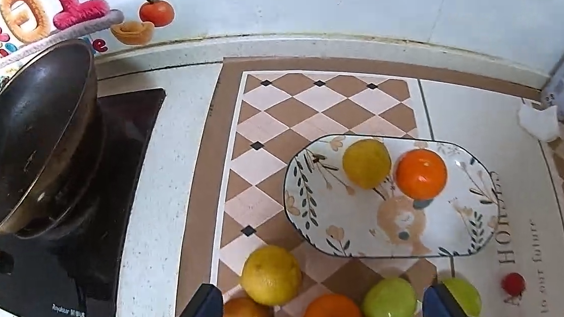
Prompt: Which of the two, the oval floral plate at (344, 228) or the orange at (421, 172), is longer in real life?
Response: oval floral plate

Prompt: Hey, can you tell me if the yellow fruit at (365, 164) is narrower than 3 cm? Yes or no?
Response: No

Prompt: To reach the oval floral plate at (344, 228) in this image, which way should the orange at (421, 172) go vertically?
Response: down

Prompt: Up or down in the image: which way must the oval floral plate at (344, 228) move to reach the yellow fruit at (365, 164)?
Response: up

